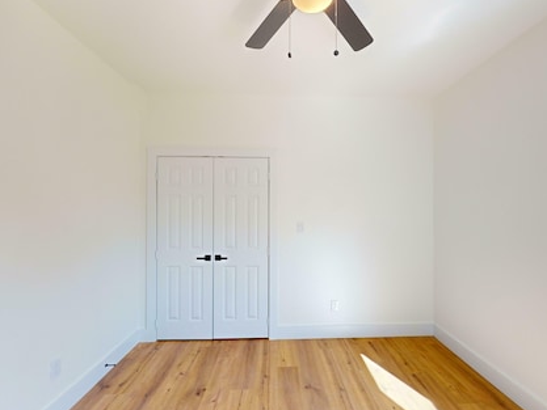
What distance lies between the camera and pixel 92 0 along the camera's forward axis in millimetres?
1902

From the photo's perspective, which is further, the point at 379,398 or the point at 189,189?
the point at 189,189

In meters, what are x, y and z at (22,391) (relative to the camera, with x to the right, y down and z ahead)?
(-1.44, 1.08, 1.83)

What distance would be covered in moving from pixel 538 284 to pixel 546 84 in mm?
1319

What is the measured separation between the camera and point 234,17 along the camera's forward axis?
6.54ft

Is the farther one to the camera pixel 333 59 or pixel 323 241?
pixel 323 241

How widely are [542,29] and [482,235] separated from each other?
1529 mm

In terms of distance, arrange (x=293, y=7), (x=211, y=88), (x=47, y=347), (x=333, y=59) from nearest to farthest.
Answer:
1. (x=293, y=7)
2. (x=47, y=347)
3. (x=333, y=59)
4. (x=211, y=88)

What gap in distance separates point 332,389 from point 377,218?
177 cm

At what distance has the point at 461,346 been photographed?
8.91ft

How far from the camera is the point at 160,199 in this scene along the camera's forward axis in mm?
3348

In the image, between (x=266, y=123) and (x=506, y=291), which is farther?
(x=266, y=123)

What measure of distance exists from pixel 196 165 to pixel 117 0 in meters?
1.65

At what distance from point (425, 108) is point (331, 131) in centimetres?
110

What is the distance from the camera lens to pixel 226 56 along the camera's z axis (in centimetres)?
251

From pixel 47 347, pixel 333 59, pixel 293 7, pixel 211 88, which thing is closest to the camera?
pixel 293 7

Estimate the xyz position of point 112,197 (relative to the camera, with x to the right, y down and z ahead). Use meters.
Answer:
(-1.43, -0.07, 2.82)

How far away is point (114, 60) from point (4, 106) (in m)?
1.13

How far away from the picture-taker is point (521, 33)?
2045mm

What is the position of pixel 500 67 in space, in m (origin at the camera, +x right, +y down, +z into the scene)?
(1.78, -1.07, 2.28)

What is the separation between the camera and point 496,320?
229 cm

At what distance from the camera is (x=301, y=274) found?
10.8ft

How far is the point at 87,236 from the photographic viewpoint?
2.45 metres
